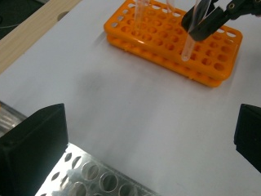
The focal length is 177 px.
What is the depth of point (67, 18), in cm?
41.0
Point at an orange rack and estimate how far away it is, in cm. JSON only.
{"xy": [165, 38], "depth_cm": 32.2}
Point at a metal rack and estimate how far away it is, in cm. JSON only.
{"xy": [96, 175], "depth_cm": 19.0}
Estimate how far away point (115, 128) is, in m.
0.29
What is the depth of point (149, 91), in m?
0.32
